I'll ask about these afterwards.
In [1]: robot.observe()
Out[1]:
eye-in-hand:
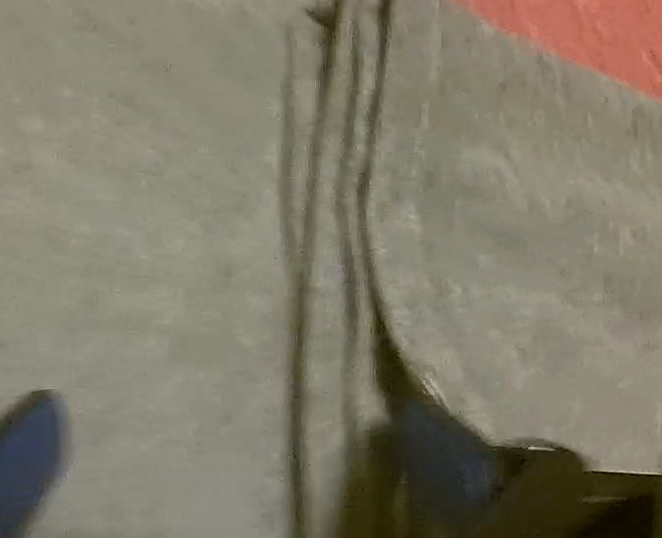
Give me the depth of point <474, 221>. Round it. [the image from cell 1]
23 cm.
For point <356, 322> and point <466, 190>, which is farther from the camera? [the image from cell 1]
Point <466, 190>.
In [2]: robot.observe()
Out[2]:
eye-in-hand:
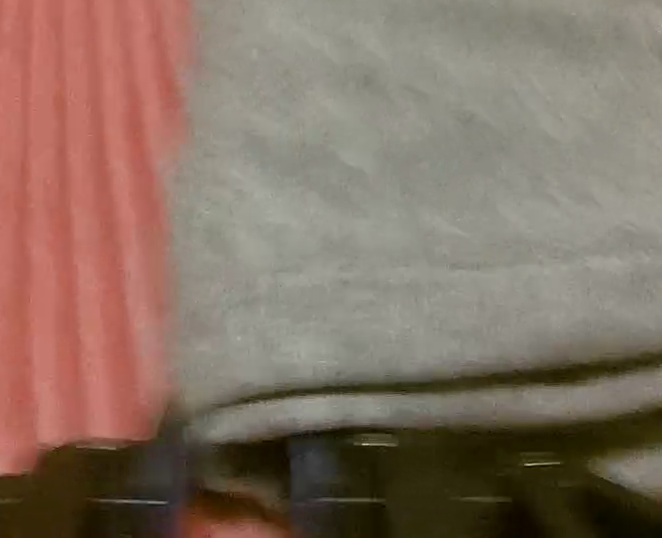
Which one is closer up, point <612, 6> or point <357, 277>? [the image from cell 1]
Point <357, 277>.
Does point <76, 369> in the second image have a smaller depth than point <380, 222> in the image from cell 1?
Yes.
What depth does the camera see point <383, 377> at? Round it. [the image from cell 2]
12 cm.
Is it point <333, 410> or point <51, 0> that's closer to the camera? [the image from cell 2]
Point <333, 410>.
